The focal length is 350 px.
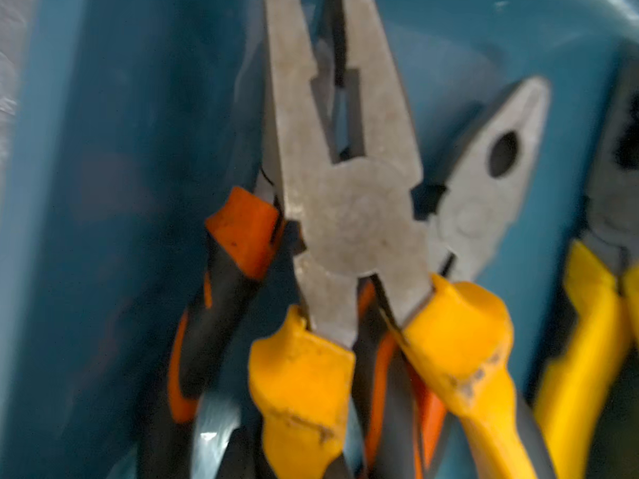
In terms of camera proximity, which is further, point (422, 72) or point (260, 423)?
point (422, 72)

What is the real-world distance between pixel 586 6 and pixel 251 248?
12.2 cm

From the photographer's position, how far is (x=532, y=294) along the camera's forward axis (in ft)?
0.42

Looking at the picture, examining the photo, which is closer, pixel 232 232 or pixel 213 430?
pixel 232 232

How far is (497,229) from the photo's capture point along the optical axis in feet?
0.35

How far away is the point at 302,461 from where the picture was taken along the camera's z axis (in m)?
0.07

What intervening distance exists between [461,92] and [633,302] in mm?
72

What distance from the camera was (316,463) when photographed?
69 mm

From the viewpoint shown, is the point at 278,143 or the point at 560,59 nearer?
the point at 278,143

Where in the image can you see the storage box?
(89,208)

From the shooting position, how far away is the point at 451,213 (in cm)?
10.4

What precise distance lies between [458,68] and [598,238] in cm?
6.4

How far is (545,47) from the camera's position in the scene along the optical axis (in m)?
0.12

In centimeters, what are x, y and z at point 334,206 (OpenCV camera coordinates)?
(0.3, -0.7, 8.0)

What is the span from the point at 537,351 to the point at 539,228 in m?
0.04

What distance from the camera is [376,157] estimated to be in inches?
3.23

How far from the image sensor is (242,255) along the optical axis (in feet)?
0.29

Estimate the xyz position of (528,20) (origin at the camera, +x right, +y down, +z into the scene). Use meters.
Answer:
(0.061, -0.062, 0.118)
